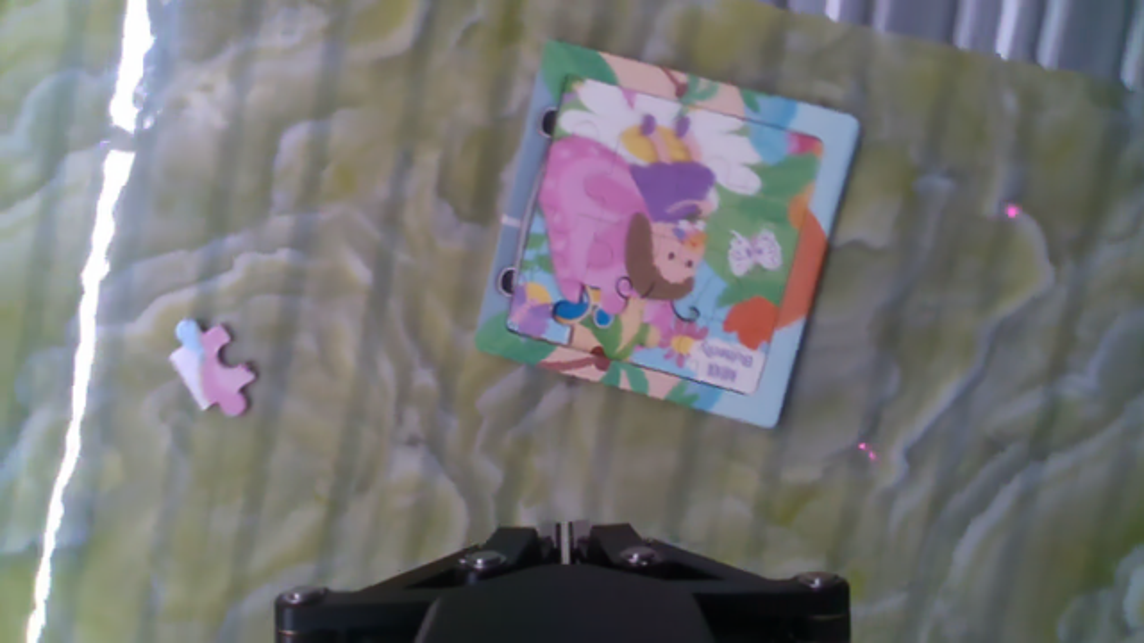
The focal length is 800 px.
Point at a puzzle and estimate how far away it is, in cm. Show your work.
Pixel: (217, 381)
Edges: (183, 320), (240, 413)
Size in the image = sqrt((240 - 183)^2 + (413 - 320)^2) = 109 px
True size: about 5.2 cm
Depth = focal length * true size / size in the image = 800 * 5.2 / 109 = 38.2 cm
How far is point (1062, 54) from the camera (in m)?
0.37
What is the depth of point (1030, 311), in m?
0.38
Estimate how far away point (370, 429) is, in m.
0.39
